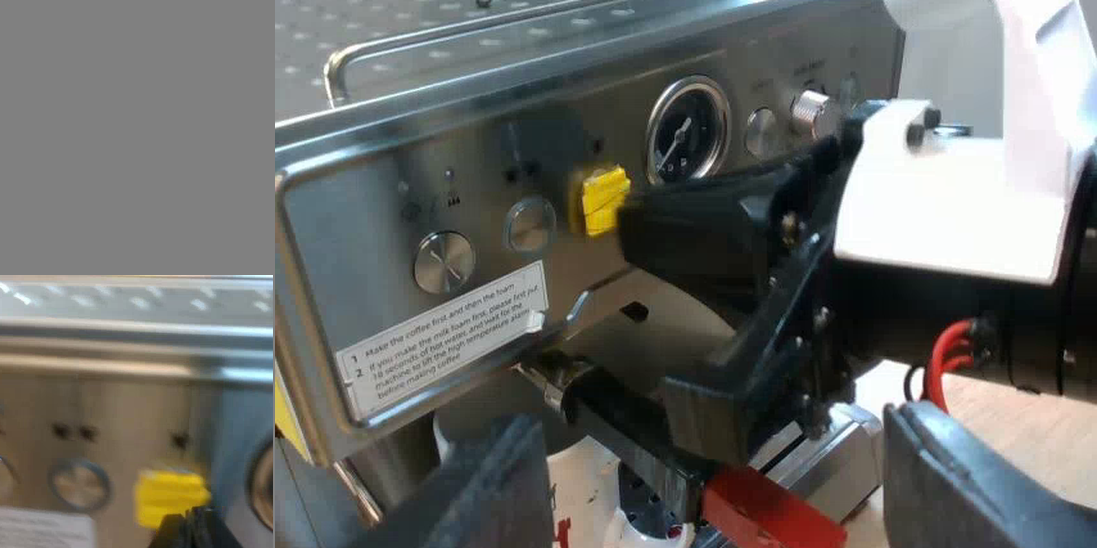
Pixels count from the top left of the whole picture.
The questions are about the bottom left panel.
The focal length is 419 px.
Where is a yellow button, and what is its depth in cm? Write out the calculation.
Location: (167, 493)
Endpoints: (134, 499), (209, 499)
Size in the image = 209 - 134 = 75 px
Real size ~ 2.2 cm
Depth = focal length * real size / size in the image = 419 * 2.2 / 75 = 12.3 cm
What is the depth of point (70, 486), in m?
0.130
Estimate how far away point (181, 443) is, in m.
0.116
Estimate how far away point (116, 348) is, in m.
0.105
